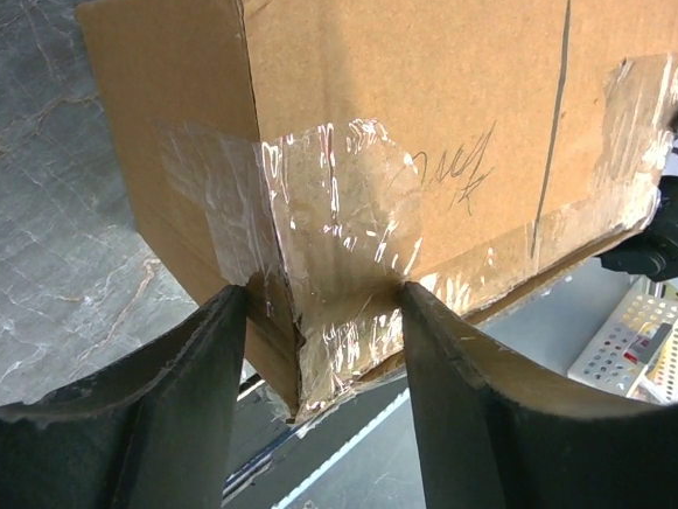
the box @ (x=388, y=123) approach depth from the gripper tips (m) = 0.019
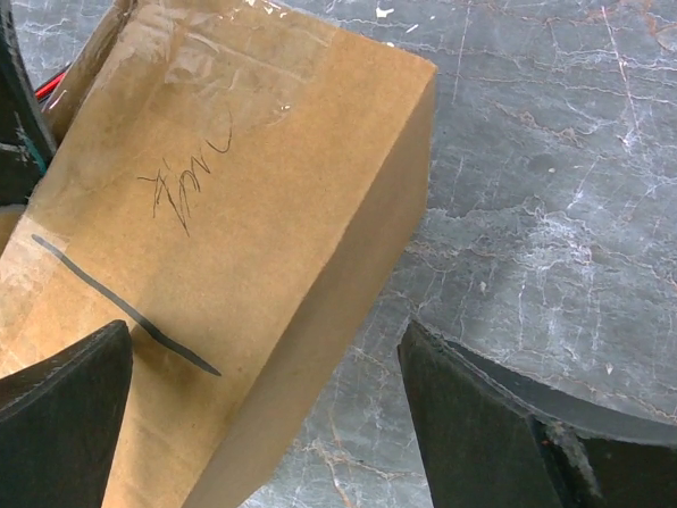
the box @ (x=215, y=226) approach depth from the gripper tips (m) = 0.026
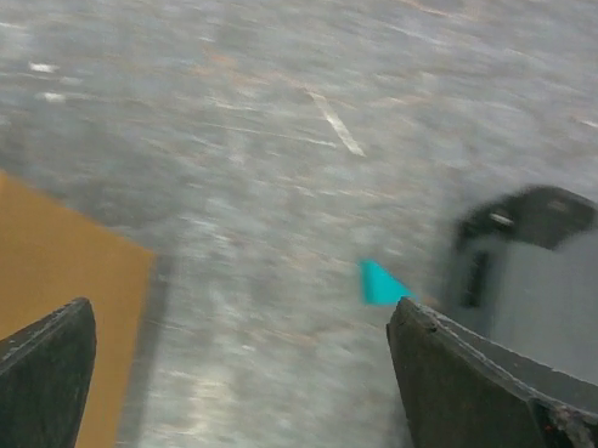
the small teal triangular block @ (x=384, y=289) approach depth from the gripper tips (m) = 0.143
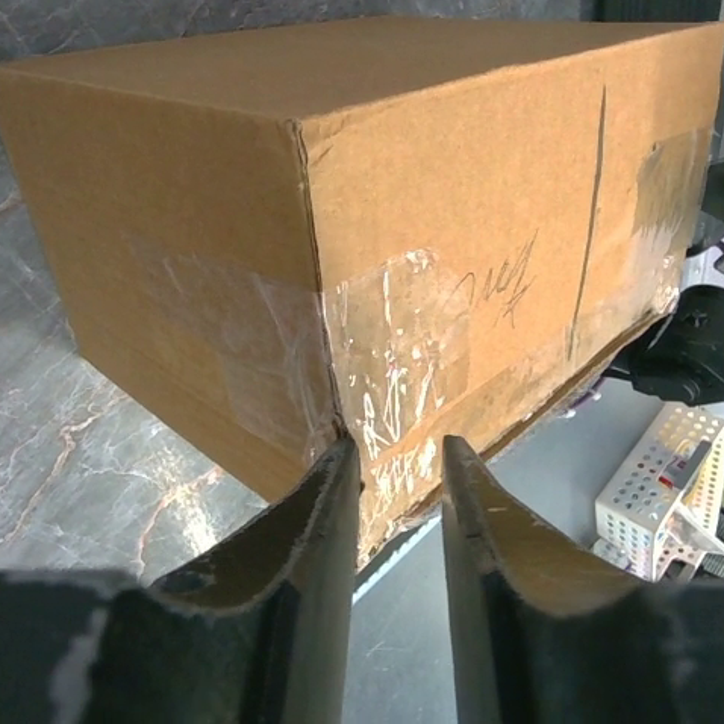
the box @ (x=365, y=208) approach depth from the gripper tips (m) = 0.026
